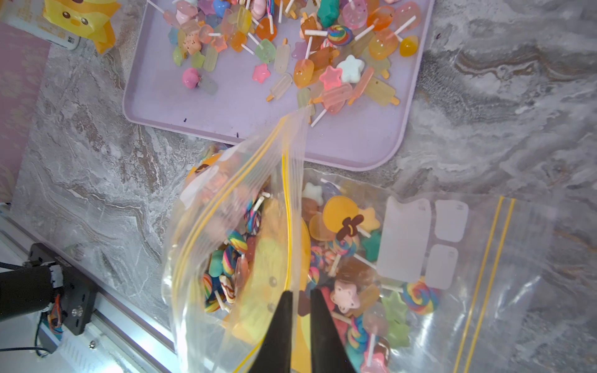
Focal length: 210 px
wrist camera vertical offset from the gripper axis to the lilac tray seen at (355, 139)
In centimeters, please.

up by 3.5

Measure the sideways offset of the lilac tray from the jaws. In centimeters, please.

right by 5.1

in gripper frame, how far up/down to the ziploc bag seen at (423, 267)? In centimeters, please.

down by 2.1

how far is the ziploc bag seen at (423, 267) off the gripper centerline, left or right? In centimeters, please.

right by 8.2

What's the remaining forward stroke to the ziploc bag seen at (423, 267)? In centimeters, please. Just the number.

3.9

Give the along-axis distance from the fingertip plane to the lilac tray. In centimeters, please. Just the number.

12.7

